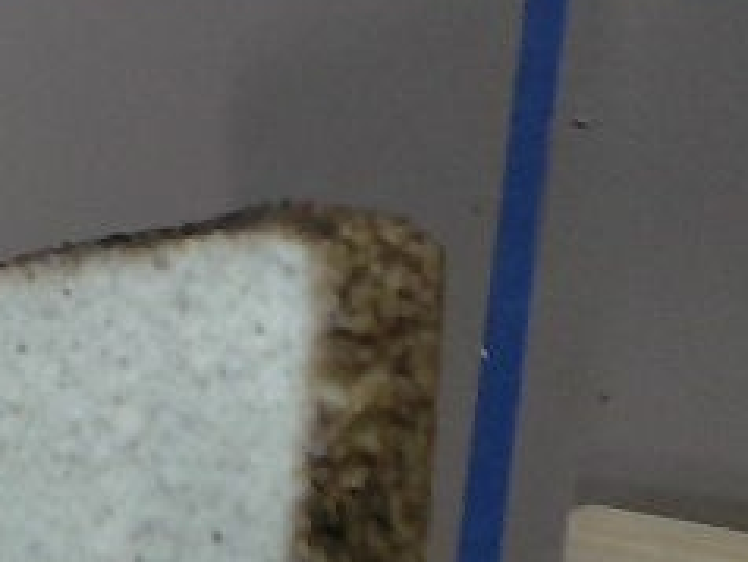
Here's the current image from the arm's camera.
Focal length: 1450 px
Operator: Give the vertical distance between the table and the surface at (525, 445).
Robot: 0.0cm.
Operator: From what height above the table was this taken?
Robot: 32.6cm.
